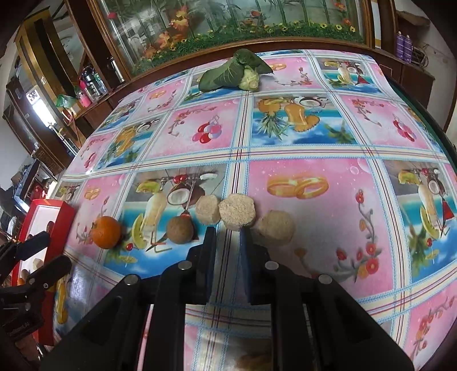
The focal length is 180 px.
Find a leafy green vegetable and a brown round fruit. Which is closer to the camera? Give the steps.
Leafy green vegetable: pixel (234, 72), depth ≈ 25.3 cm
Brown round fruit: pixel (179, 230), depth ≈ 12.7 cm
Compare the depths: 12.7 < 25.3
Answer: brown round fruit
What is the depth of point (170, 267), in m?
0.074
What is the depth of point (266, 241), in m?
0.118
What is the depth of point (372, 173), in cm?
12.6
